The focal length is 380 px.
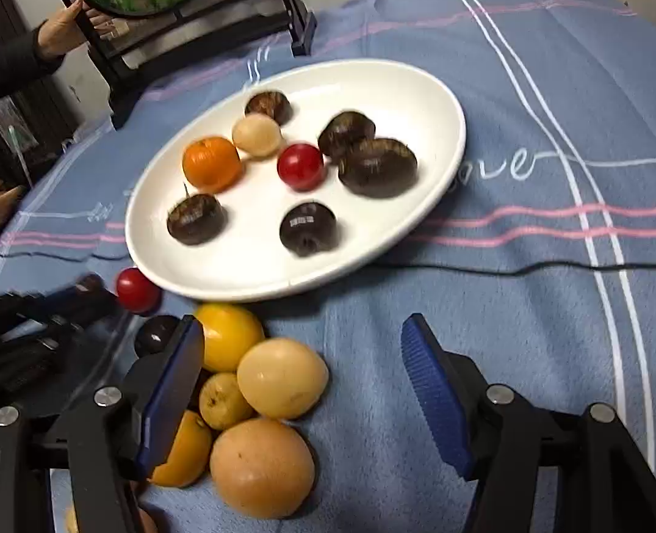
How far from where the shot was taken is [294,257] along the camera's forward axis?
0.719 feet

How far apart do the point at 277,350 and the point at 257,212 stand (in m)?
0.127

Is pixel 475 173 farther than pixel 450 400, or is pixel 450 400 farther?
pixel 475 173

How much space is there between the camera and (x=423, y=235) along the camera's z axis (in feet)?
0.666

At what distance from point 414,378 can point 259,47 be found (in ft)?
1.798

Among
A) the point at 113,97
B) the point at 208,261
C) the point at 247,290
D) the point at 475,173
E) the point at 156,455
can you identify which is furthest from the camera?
the point at 113,97

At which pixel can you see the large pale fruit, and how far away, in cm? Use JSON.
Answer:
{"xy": [262, 467], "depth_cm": 12.8}

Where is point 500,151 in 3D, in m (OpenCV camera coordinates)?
(0.105, -0.066, 0.201)

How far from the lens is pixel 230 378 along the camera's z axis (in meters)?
0.168

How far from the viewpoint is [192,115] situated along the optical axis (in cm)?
41.8

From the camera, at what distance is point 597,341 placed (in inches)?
5.00

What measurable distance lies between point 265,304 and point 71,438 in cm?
14.9

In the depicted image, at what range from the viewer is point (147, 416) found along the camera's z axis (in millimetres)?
71

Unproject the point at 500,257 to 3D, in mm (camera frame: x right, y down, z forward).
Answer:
(87, -3, 175)

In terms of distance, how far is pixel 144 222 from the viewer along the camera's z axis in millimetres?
258

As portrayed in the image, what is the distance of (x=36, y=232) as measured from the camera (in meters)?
0.363

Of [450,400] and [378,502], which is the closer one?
[450,400]

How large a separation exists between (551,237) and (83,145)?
2.123 feet
